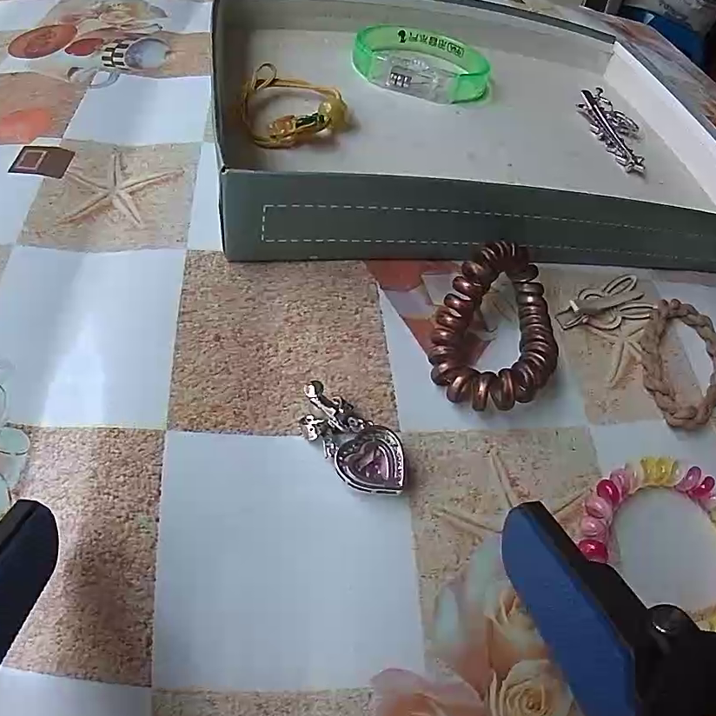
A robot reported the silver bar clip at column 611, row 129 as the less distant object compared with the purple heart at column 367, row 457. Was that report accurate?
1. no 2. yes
1.
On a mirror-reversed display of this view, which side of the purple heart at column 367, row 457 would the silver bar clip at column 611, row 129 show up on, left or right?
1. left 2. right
1.
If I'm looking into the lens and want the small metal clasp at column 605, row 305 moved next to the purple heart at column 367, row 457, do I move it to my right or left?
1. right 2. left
1.
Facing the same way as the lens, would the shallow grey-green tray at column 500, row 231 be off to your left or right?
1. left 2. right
2.
